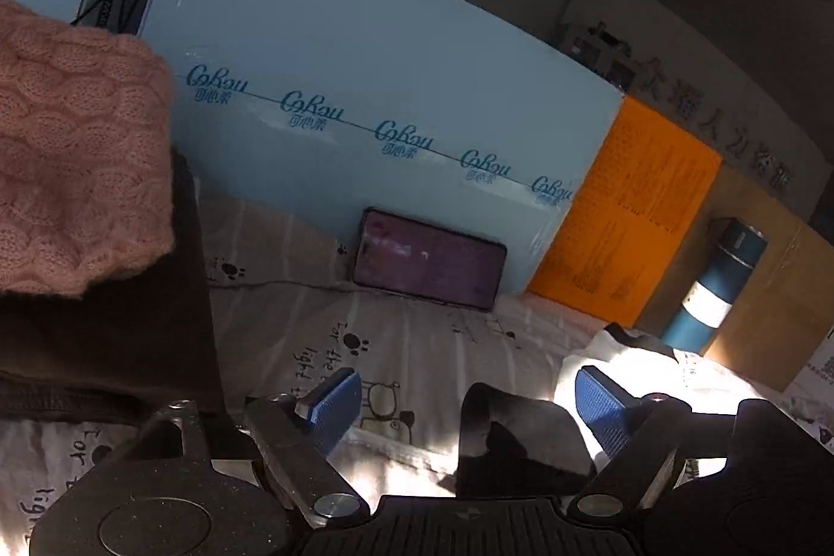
If the phone drifted to the left in the image, would it gain clearance from the blue cylinder located at (718, 285)?
Answer: Yes
Which way, right or left in the camera's view, would the blue cylinder located at (718, 285) move if kicked on the side turned toward the phone?
Answer: Right
If the picture stays fixed, which way must the frame move to put the dark brown garment located at (107, 333) in the centre, right or left?
Answer: Left
